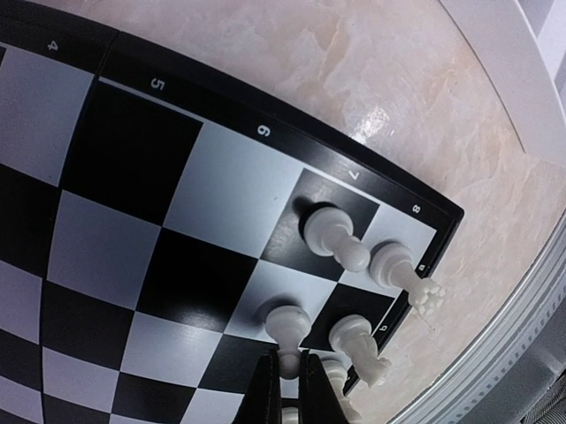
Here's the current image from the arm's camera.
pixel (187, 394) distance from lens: 4.3 inches
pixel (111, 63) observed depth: 2.6 inches
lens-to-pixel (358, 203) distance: 4.0 inches
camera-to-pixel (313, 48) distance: 3.7 inches
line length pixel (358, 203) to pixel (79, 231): 3.4 inches
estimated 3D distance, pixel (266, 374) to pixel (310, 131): 2.8 inches
